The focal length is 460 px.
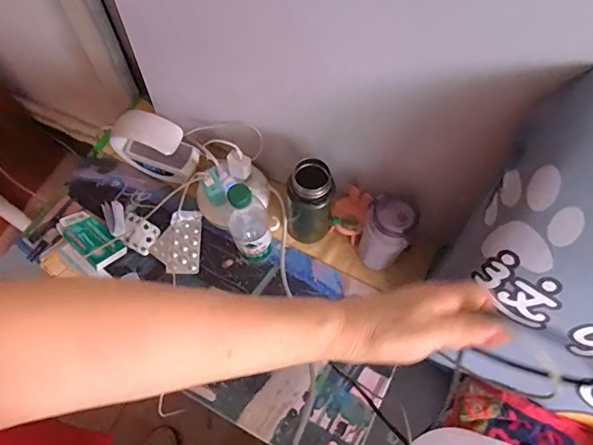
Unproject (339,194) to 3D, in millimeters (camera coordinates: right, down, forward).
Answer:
(76, -49, 807)

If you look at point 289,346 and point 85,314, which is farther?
point 289,346

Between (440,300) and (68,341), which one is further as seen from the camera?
(440,300)

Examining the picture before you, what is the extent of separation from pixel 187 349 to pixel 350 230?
0.540m

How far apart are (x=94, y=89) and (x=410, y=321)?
1.338 m

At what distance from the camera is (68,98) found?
54.56 inches

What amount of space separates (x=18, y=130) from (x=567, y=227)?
1.584m

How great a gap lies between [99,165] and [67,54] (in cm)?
62.3

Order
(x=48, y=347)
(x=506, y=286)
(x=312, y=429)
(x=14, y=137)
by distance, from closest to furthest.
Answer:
(x=48, y=347) < (x=506, y=286) < (x=312, y=429) < (x=14, y=137)

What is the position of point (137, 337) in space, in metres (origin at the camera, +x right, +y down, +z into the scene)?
(-0.092, 0.066, 0.263)

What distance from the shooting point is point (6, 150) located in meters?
1.499

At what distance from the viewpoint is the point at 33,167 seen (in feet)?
5.205

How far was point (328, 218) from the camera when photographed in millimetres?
827

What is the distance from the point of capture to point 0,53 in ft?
4.158

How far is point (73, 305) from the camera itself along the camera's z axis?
25.0cm

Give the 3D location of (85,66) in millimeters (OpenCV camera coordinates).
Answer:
(-618, -457, 1333)

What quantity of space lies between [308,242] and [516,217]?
420 mm

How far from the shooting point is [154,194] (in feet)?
2.880

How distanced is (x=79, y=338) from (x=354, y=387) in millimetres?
565

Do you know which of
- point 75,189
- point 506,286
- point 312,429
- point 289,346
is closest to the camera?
point 289,346

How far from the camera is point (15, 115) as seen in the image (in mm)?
1425

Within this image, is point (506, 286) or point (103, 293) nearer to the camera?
point (103, 293)

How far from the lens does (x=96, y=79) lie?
1.345 m
